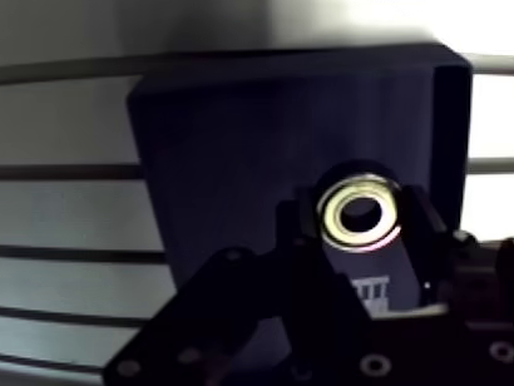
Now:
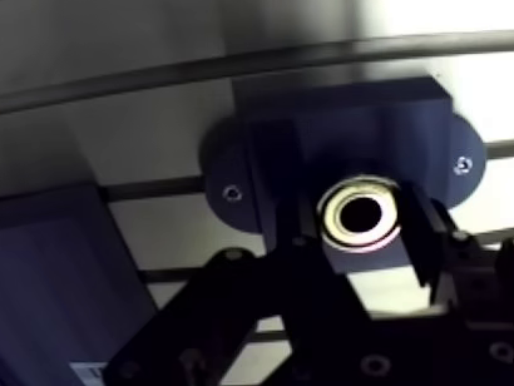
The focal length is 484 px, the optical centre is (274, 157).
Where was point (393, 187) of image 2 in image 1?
moved
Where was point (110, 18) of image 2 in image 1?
out of view
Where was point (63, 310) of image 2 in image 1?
hidden
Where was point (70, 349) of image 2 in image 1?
hidden
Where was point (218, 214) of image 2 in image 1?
out of view
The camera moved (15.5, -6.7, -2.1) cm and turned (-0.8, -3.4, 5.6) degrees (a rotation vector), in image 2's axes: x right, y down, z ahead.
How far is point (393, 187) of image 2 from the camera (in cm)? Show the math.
Match in image 1: it moved, so can't triangulate
Depth ≈ 17.6 cm
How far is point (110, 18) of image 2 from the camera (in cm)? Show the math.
Match in image 1: out of view, so can't triangulate
Depth ≈ 17.1 cm
